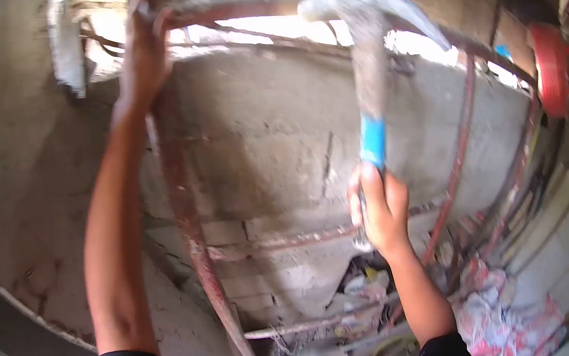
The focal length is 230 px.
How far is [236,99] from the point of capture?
13.19 inches

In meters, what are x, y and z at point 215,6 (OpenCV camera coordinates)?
(-0.086, -0.212, 0.214)

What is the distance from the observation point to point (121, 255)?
0.166 m

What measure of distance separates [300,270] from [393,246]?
570 millimetres

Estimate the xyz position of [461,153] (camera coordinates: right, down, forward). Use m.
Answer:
(0.417, -0.059, 0.415)

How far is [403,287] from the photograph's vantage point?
25.8cm

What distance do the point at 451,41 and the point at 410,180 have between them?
375 mm

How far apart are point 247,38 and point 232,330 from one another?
0.660 meters

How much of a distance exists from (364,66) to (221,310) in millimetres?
538

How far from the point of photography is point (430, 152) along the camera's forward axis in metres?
0.494

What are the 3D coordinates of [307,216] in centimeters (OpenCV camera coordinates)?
(5.8, 9.4, 56.0)

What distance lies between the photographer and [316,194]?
1.680 ft

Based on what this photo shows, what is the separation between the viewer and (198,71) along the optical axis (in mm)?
291

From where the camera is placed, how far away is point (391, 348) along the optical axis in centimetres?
95.6

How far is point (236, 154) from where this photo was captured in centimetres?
40.0

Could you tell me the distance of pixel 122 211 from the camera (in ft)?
0.590

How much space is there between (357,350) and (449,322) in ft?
3.577
